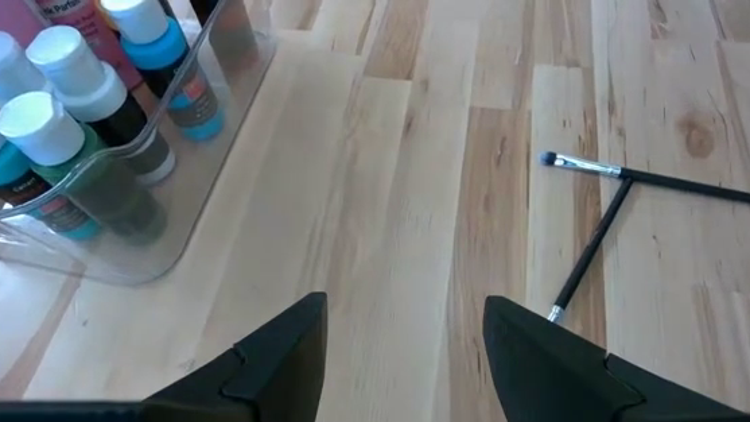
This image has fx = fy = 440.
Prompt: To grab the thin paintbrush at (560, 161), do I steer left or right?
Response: right

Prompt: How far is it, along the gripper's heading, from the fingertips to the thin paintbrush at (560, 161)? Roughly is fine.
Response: 0.19 m

